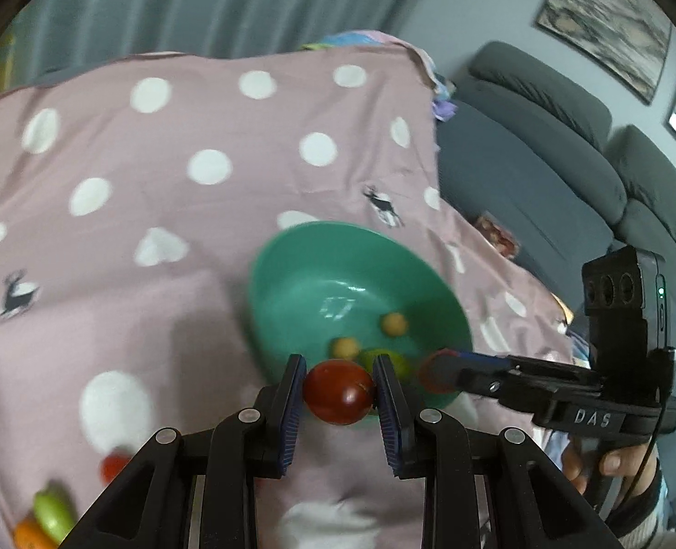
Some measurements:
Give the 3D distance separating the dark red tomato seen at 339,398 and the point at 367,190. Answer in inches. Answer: Approximately 19.0 inches.
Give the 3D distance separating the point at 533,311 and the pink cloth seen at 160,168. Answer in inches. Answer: Approximately 31.7 inches.
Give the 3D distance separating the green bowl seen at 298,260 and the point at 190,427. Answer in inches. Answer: Approximately 7.5 inches.
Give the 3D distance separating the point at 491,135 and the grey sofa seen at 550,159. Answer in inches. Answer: Approximately 8.3 inches.
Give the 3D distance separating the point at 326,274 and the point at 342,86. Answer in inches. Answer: Approximately 17.1 inches.
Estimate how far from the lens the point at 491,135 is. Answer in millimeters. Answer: Roughly 684 millimeters.
